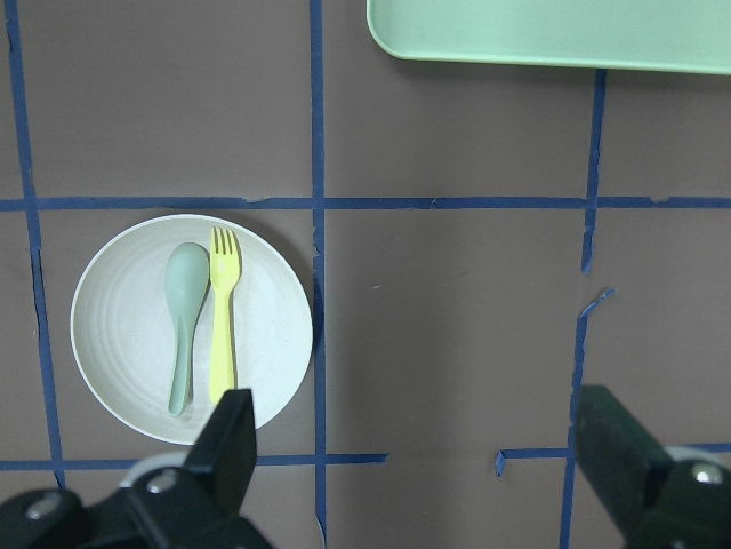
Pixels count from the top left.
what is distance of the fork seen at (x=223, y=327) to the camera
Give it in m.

0.453 m

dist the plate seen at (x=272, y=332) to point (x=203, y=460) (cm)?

36.2 cm

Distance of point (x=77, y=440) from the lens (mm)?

480 mm

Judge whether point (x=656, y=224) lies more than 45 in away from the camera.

No

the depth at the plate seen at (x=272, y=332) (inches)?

18.4 in

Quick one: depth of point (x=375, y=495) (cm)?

50.4 cm

